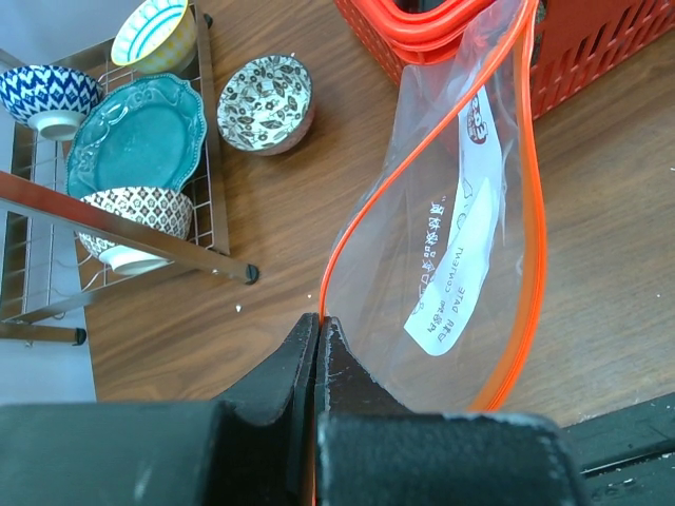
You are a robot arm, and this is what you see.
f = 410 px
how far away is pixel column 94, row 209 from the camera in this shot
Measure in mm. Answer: Roughly 286 mm
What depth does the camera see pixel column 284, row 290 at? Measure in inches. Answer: Roughly 17.6 in
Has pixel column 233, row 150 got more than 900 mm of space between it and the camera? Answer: Nope
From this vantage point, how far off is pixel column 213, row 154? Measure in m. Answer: Roughly 0.457 m
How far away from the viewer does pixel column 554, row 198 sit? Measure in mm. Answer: Roughly 375 mm
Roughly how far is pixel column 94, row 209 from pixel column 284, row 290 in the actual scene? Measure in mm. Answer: Roughly 208 mm
